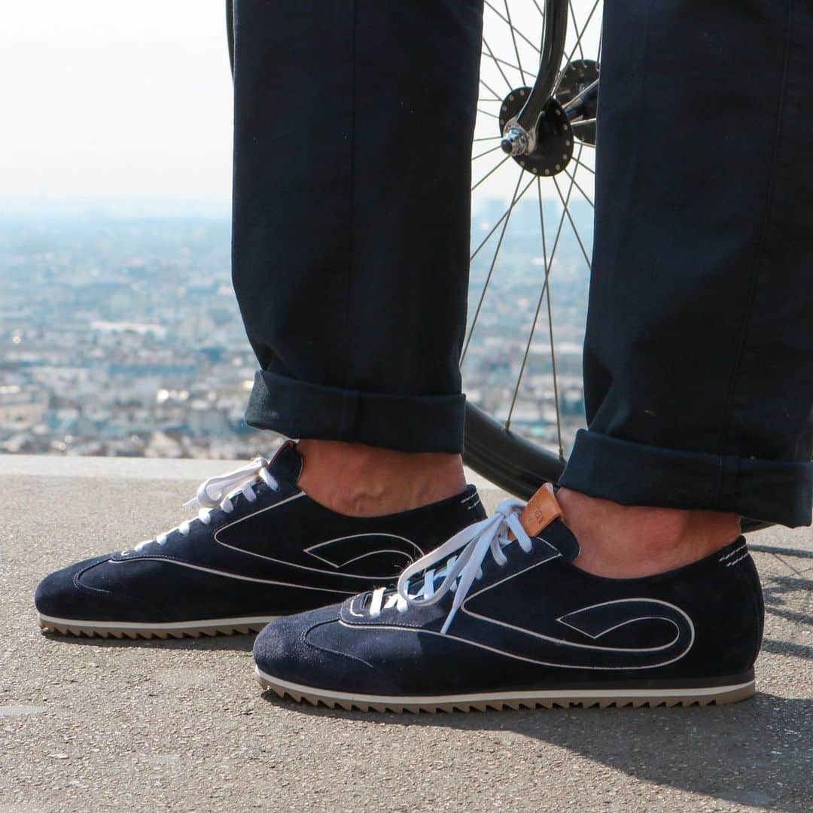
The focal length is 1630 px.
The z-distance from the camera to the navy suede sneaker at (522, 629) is 93.2 cm.
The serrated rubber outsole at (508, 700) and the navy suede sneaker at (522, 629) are 4.1 cm apart.
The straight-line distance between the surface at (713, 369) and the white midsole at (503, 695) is 22.1 cm.
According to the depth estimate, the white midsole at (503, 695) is 93.2 cm from the camera.
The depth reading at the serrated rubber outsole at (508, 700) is 93.2 cm.
